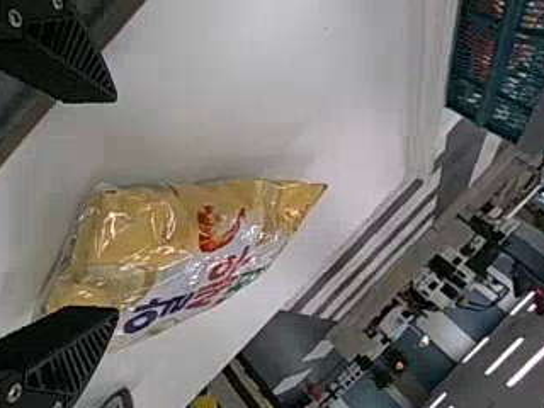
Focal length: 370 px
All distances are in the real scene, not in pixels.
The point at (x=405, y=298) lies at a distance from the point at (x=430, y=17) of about 949 cm.
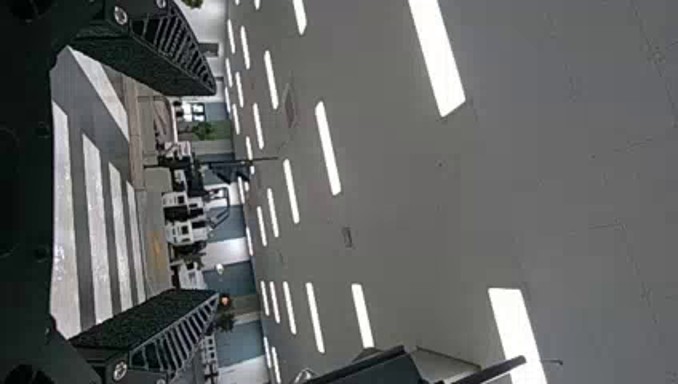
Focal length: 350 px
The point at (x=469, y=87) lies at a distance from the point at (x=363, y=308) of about 297 cm.
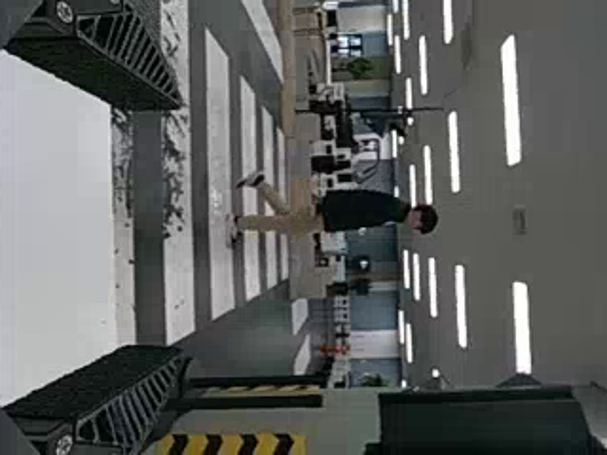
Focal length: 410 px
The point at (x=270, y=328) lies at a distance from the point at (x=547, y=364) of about 303 cm.
